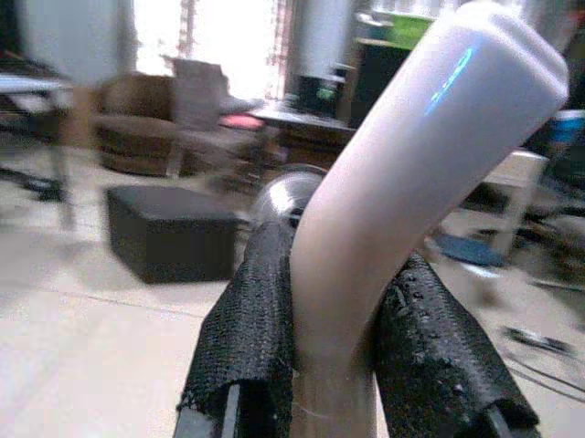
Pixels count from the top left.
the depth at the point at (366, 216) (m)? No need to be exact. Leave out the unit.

0.06

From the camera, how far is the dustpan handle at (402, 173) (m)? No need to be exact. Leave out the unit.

0.06

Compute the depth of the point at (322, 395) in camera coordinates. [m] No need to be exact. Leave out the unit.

0.08

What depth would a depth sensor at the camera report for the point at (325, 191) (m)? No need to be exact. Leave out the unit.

0.07

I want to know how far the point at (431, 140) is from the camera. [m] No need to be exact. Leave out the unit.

0.06

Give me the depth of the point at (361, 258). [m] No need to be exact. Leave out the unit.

0.07

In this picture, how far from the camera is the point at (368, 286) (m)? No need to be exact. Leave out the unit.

0.07

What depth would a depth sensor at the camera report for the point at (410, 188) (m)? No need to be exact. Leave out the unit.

0.06

